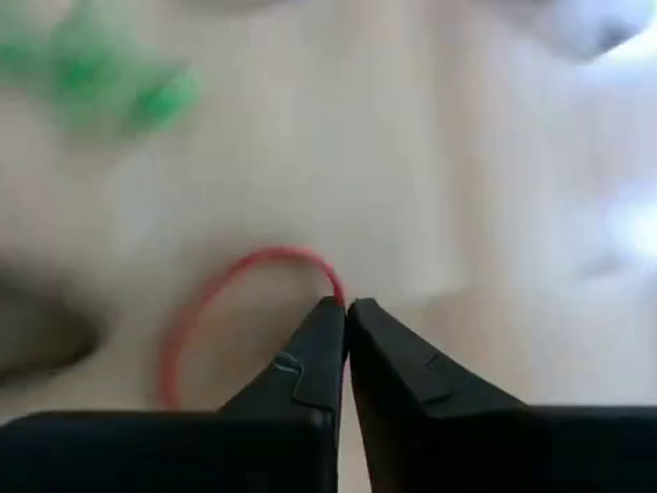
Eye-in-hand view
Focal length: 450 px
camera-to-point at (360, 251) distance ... 11.8 cm
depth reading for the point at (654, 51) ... 15.1 cm
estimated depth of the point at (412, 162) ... 12.4 cm
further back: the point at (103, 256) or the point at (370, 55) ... the point at (370, 55)
